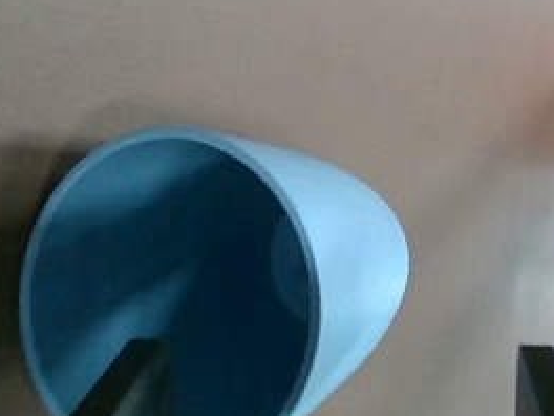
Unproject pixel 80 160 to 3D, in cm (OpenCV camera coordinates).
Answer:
(-4.8, -1.2, 21.1)

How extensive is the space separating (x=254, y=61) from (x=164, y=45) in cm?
4.5

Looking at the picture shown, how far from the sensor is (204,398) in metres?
0.213

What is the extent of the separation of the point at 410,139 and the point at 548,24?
26.0cm

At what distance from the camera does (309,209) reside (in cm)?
17.9

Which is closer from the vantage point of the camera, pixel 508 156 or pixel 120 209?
pixel 120 209

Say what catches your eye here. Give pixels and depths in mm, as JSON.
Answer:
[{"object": "cup", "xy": [328, 267], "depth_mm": 177}]

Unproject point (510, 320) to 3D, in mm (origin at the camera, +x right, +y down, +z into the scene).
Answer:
(178, 86, 616)

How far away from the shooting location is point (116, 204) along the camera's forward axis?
21.3 centimetres

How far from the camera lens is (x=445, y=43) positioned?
407mm

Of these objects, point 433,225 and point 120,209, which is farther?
point 433,225

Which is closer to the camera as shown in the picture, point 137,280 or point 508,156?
point 137,280

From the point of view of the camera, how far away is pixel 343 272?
18.6 centimetres

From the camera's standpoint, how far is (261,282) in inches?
10.12

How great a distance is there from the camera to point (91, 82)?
0.208 meters

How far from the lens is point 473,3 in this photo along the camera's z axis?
43.4 cm

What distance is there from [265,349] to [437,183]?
217mm

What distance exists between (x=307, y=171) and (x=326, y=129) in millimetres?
118
